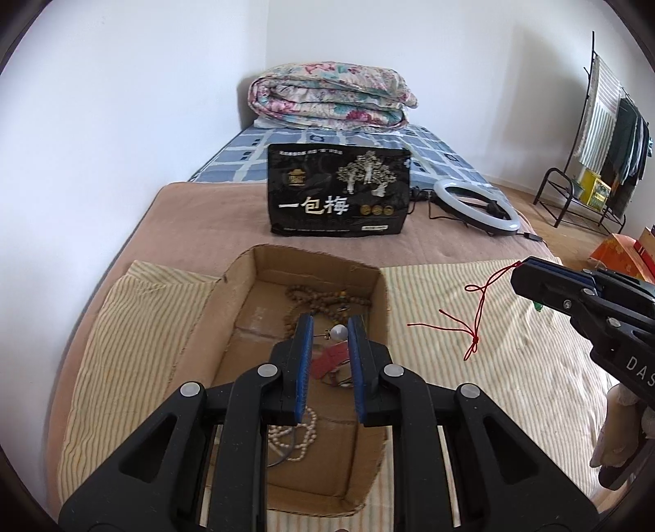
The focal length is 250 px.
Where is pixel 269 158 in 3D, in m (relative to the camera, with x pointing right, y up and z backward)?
(-0.090, 0.152, -0.357)

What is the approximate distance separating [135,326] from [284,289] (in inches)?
8.40

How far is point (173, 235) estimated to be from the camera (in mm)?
392

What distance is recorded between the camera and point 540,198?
1.585 metres

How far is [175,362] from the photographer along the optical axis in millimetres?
228

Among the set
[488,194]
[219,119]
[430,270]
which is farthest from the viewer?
[219,119]

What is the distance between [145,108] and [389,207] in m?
0.538

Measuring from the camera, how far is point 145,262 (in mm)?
330

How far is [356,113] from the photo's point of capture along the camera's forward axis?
3.213 feet

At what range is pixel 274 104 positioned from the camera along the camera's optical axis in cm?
90.9

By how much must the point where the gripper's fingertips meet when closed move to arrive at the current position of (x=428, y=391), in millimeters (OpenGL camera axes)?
(31, -6, 65)

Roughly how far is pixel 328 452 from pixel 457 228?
47.6cm

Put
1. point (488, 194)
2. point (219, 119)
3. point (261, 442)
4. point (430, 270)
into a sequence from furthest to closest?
1. point (219, 119)
2. point (488, 194)
3. point (430, 270)
4. point (261, 442)

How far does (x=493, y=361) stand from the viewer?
26.0 cm

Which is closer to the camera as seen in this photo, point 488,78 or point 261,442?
point 261,442

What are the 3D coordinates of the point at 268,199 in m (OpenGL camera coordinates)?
(-0.093, 0.092, -0.378)

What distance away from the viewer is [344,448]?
18.7cm

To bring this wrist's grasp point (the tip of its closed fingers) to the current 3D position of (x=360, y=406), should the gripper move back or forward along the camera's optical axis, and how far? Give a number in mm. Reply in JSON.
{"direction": "back", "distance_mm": 62}

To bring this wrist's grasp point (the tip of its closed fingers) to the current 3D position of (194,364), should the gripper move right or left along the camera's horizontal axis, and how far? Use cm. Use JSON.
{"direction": "left", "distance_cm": 12.5}

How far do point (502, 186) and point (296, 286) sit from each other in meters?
2.061

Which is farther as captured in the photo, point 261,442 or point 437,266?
point 437,266

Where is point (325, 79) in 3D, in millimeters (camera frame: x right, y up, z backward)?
(-12, 732, -847)

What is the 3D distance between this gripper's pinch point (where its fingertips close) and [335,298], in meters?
0.171

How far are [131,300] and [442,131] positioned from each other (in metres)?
1.823

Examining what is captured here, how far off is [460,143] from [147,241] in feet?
6.093

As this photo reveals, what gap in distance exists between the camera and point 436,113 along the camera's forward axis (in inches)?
53.55
